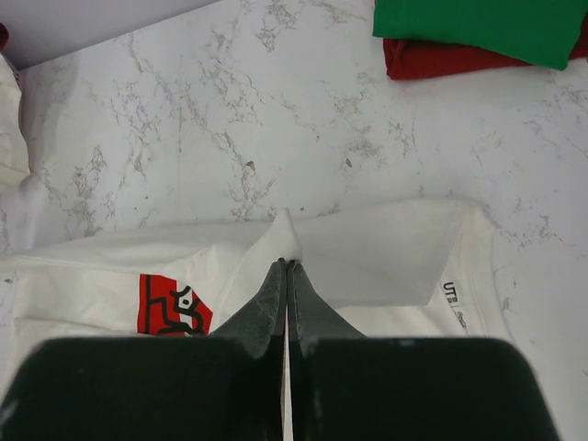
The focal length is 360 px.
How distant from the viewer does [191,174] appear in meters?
0.50

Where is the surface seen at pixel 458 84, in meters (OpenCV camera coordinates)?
(0.202, -0.166, 0.431)

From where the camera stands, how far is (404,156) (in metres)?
0.42

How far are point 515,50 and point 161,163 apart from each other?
1.522 feet

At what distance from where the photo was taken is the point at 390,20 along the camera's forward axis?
40.5 centimetres

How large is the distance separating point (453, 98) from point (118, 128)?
1.626 feet

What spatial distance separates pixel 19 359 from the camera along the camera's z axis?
0.50 meters

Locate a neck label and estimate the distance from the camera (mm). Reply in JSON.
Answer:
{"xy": [453, 296], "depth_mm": 366}

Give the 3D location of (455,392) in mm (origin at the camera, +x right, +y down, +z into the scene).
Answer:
(14, 15, 31)

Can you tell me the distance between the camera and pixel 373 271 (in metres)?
0.39

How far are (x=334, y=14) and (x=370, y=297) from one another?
1.331ft

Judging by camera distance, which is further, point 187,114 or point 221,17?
point 221,17

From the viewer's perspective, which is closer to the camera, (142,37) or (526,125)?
(526,125)

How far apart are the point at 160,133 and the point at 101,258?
20.2 centimetres

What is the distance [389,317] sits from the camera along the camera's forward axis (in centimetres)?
37.8

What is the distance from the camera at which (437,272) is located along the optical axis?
37.4 cm

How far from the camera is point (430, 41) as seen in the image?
0.41 m

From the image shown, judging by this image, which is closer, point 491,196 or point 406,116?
point 491,196
